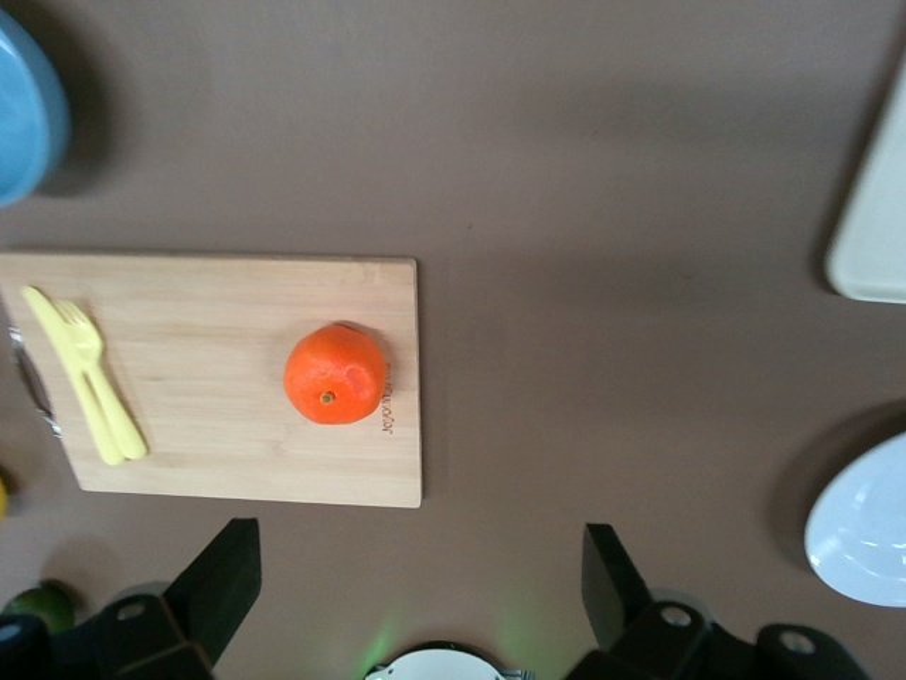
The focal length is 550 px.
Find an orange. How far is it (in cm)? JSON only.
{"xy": [334, 376], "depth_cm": 38.5}
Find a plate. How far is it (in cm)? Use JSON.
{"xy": [857, 520], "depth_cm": 49.1}
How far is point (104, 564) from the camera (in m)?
0.59
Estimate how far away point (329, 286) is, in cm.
41.4
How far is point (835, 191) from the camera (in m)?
0.38
